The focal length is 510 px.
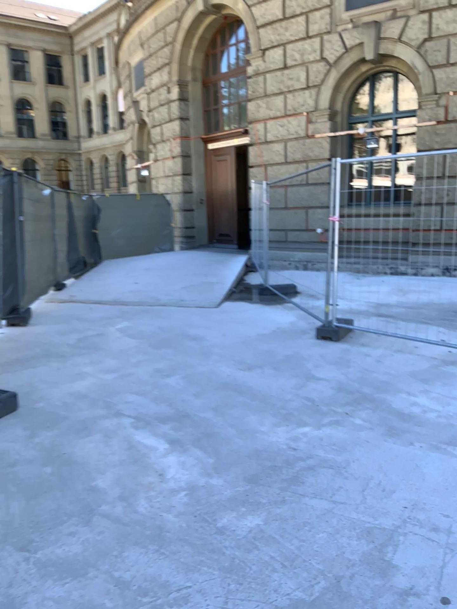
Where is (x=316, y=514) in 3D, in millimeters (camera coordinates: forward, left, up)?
(2398, -410, -995)

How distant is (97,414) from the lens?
3.62 m

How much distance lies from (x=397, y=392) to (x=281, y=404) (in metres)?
0.97

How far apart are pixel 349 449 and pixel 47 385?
8.27 ft

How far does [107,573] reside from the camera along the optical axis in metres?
2.02

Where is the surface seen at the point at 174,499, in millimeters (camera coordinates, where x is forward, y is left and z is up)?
(2529, 277, -978)

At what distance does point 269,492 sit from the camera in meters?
2.59

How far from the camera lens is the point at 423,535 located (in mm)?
2236

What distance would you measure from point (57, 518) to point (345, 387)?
2500mm

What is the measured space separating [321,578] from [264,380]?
2.38 m

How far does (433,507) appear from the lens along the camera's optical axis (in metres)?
2.44

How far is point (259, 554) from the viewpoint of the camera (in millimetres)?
2119

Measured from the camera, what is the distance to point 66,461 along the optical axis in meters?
2.93

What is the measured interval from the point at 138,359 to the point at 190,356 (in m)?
0.51

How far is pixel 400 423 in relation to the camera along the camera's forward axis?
11.3 feet

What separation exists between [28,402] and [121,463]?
52.4 inches

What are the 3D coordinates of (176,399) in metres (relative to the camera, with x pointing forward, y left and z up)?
(3.89, 0.41, -0.74)

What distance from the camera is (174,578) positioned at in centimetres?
199
